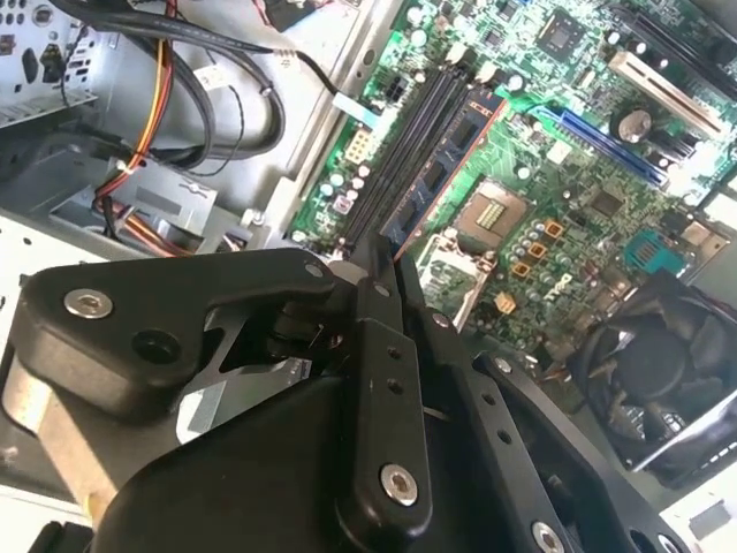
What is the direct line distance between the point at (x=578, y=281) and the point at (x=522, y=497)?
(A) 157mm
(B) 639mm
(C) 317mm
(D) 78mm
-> (C)
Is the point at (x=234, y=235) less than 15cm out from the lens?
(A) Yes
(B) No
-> (B)
